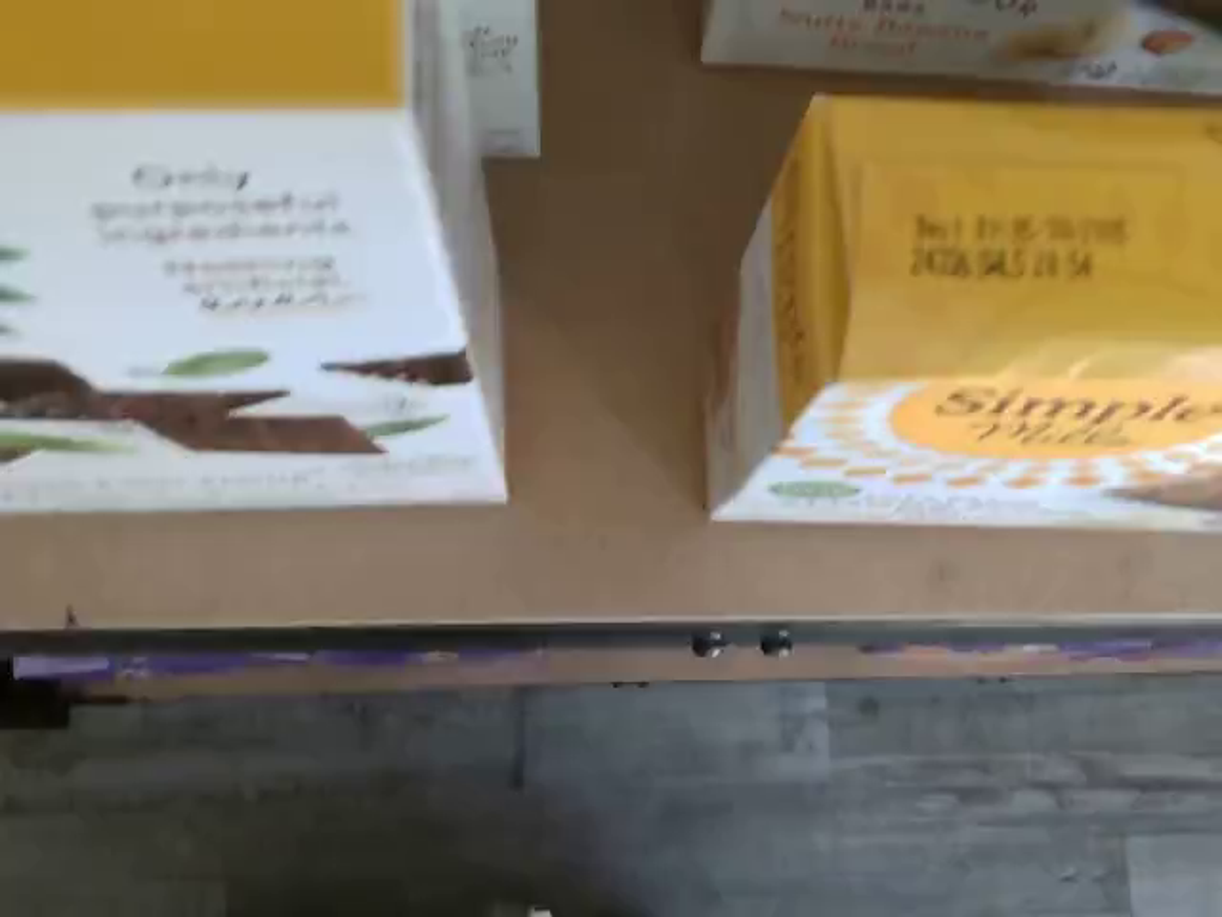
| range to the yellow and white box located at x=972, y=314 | 164 millimeters |
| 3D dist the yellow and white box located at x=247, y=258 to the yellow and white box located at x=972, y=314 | 98 millimeters |
